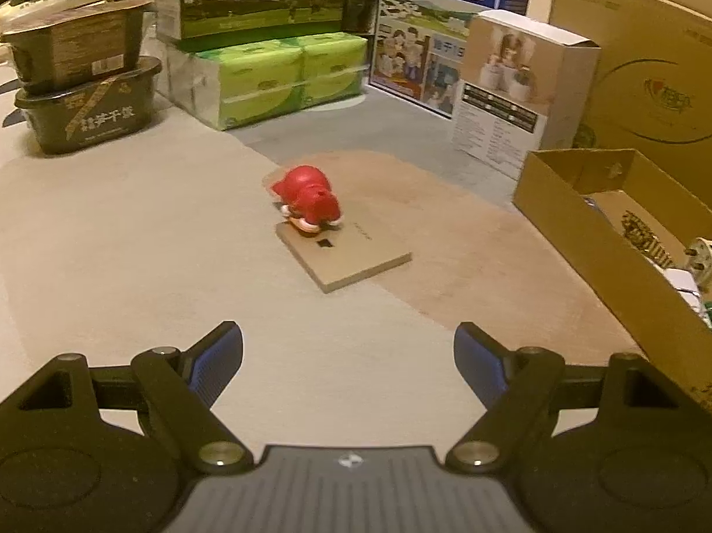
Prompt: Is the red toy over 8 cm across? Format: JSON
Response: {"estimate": false}

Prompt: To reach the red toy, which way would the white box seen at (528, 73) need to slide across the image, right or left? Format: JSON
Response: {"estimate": "left"}

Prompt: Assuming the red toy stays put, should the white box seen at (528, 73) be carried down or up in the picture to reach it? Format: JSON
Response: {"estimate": "down"}

